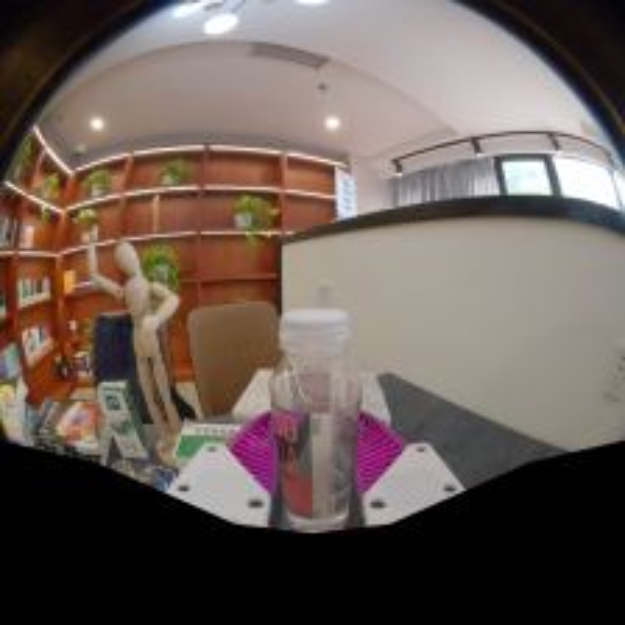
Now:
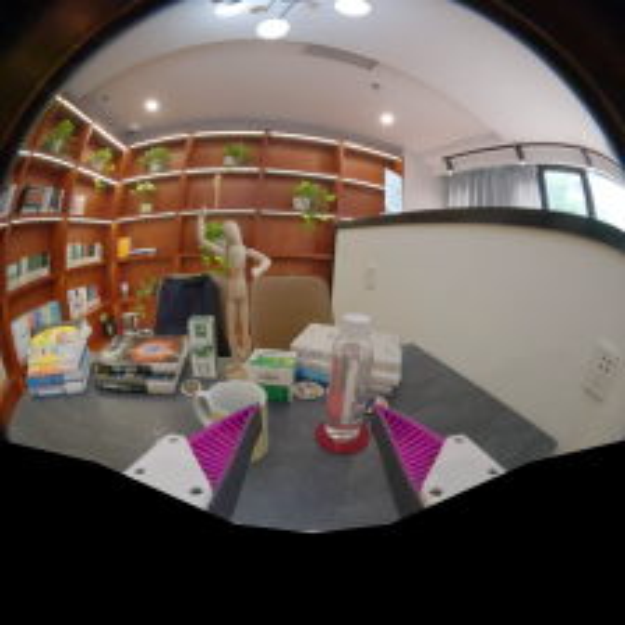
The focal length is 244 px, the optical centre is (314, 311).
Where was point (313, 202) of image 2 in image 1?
[256, 218]
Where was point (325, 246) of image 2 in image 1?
[271, 265]
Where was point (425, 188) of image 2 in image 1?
[373, 193]
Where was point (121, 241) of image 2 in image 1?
[66, 274]
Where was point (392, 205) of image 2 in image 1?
[344, 209]
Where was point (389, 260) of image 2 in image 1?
[347, 274]
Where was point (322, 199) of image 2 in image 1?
[264, 214]
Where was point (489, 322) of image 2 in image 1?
[490, 339]
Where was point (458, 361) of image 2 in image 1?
[452, 389]
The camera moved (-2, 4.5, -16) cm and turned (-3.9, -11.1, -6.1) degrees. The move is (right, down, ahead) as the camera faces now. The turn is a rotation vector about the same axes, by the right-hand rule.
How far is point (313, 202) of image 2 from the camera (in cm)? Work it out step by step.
In image 1: (256, 218)
Lens distortion: too large to triangulate
Depth by eye ≈ 220.5 cm
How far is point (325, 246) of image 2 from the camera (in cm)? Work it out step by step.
In image 1: (271, 265)
Lens distortion: small
Corrected for the turn = (271, 265) rotated by (3.9, 11.1, 6.1) degrees = (324, 246)
Disparity in x = 324 - 325 = -1 px, too small to triangulate
Depth by eye ≈ 257.8 cm
